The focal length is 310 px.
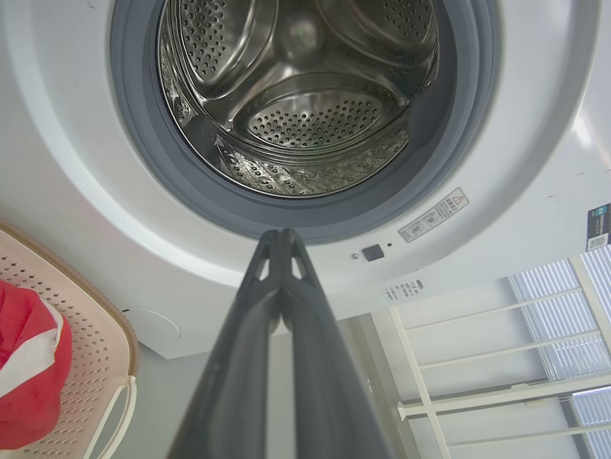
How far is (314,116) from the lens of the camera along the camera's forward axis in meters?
0.704

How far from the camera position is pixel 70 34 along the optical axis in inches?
10.05

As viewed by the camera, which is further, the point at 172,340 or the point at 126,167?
the point at 172,340

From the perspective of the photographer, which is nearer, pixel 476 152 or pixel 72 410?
pixel 476 152

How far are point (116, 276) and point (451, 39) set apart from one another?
0.487 metres

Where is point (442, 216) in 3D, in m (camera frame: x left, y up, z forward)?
(-0.158, 0.015, 0.374)

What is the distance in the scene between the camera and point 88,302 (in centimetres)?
40.6

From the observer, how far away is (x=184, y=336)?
54.2 cm

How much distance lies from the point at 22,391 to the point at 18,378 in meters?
0.016

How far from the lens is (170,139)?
1.182ft

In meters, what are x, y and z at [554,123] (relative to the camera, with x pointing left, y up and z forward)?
(-0.224, 0.095, 0.286)

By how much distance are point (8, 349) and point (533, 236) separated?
1.948 feet

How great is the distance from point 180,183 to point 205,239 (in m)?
0.088

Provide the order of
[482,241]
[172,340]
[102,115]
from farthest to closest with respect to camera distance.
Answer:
[172,340] → [482,241] → [102,115]

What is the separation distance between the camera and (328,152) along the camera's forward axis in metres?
0.748

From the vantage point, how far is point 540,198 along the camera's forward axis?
330 millimetres

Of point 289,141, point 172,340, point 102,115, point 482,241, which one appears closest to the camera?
point 102,115

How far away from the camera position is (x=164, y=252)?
1.336 feet

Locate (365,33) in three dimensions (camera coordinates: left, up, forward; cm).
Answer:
(-11.0, 36.4, 57.8)

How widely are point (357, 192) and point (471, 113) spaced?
156mm

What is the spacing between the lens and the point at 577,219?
347 mm

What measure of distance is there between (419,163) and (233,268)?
27.6 cm

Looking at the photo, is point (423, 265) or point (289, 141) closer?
point (423, 265)
